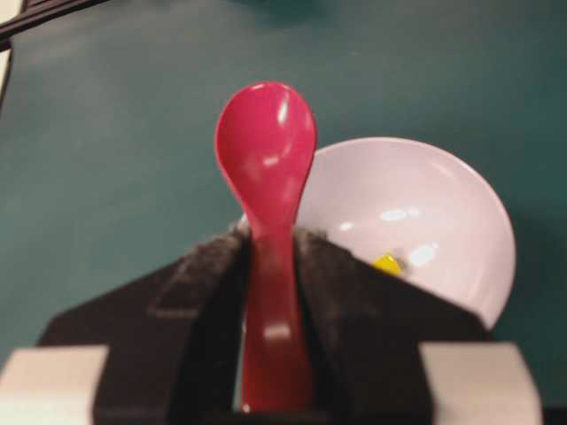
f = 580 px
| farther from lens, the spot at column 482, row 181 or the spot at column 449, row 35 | The spot at column 449, row 35 |
